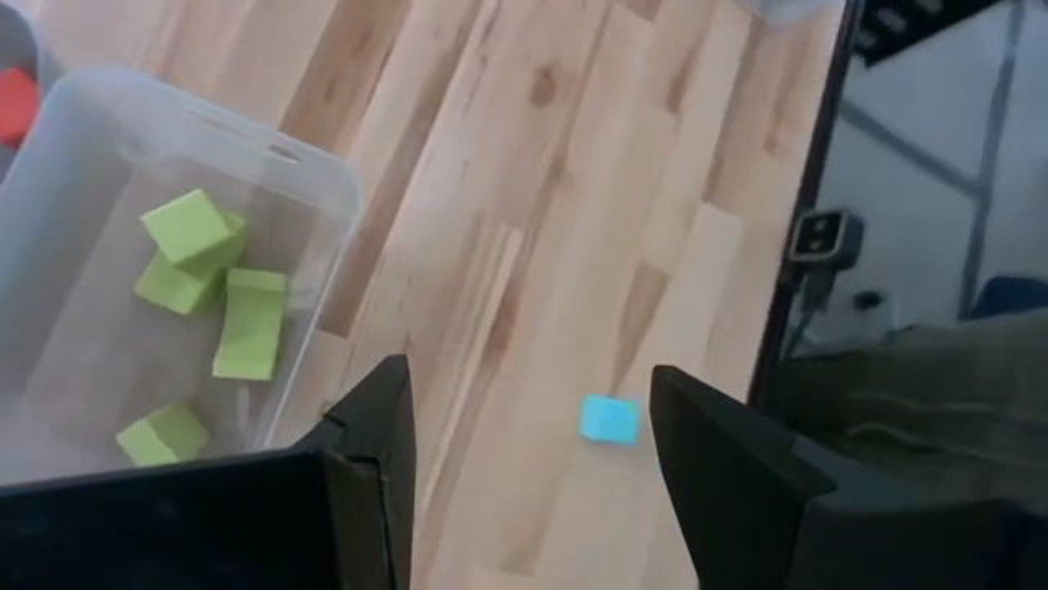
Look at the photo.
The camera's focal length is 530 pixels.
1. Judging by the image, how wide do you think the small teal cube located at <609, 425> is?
approximately 3.0 centimeters
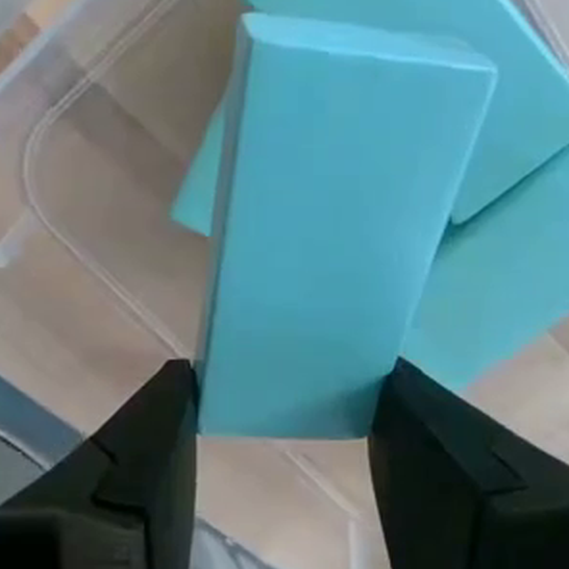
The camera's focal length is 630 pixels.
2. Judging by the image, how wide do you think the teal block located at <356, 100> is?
approximately 2.9 centimeters
